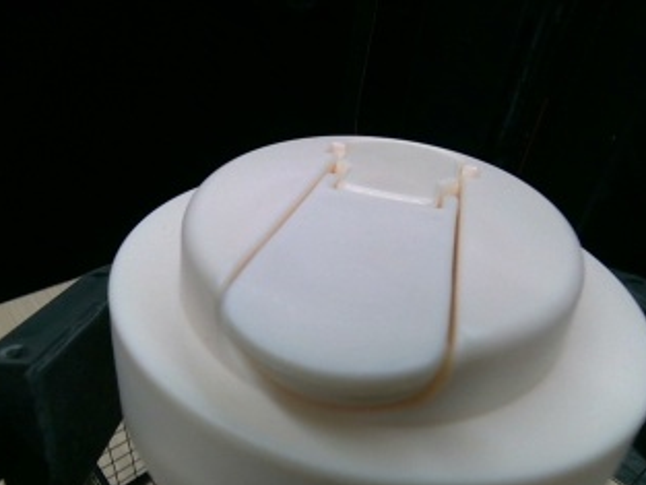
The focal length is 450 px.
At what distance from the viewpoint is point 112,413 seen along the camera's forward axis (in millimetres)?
76

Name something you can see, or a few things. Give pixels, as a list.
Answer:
- lid [380,327]

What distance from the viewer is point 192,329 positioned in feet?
0.202

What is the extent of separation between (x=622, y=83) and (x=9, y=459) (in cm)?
156.8

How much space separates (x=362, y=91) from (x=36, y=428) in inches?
60.40

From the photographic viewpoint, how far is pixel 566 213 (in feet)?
4.897

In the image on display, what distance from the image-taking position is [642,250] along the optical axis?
163.6 centimetres

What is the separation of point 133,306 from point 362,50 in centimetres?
149.8

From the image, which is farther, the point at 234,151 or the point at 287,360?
the point at 234,151

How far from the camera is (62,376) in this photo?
63mm

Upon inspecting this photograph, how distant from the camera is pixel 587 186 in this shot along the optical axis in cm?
140.4

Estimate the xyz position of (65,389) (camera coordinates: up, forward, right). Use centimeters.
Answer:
(-2.1, 6.4, -3.8)

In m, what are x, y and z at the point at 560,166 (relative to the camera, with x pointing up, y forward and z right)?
(0.256, 1.517, 0.793)

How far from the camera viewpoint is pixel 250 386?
0.055 meters

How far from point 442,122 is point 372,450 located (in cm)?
156.8

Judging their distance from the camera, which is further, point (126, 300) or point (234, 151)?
point (234, 151)

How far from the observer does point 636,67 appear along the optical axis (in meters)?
1.228
